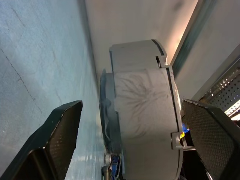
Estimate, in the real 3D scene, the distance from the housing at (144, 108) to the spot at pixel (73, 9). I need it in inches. They're about 15.6 inches apart.
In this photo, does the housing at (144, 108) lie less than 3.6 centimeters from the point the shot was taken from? No.
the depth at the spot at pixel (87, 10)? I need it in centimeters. I'd estimate 56.3 centimeters.
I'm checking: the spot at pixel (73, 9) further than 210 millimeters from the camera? Yes.
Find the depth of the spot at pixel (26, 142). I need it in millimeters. The depth is 62 millimeters.
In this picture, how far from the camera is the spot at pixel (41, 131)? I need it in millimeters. Close to 65 millimeters.
